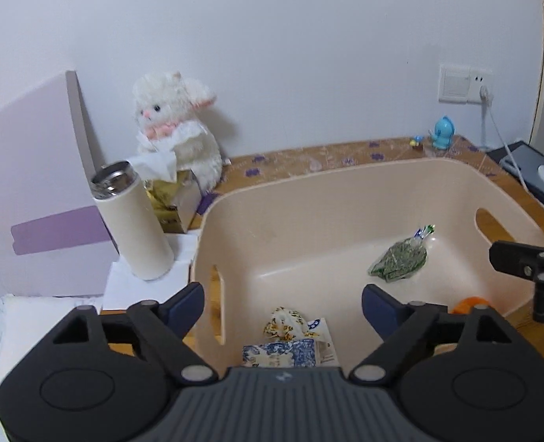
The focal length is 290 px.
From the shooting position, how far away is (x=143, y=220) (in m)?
0.33

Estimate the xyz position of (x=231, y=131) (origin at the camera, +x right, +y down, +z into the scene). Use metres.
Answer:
(-0.088, -0.189, 0.601)

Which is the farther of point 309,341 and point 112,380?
point 309,341

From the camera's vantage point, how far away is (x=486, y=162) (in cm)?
50.2

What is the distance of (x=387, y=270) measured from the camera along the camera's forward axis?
31.4cm

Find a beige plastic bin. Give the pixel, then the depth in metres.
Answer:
(323, 196), 0.313 metres

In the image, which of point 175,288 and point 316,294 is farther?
point 175,288

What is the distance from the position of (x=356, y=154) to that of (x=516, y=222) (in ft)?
1.29

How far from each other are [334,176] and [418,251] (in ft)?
0.44

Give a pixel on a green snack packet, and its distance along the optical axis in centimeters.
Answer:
[397, 261], 31.6 centimeters

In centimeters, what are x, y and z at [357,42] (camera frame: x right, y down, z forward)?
(16.8, -35.8, 49.1)

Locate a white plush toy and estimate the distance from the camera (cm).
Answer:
(176, 129), 46.5 cm

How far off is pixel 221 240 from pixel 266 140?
14.90 inches

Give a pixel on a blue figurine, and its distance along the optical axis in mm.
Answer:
(443, 133), 539 mm

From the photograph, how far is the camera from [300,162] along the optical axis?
0.58 meters

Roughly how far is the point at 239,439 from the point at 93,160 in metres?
0.73

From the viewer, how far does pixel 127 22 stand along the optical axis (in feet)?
1.41

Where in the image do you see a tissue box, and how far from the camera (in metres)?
(172, 196), 0.429 metres

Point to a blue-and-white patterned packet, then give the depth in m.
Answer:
(280, 354), 0.226 m

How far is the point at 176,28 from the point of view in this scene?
0.45 m

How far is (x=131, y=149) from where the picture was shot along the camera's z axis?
60.0 cm

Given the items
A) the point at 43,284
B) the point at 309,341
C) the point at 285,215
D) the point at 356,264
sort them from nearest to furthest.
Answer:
the point at 309,341, the point at 285,215, the point at 356,264, the point at 43,284

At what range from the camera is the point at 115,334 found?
3.42 inches
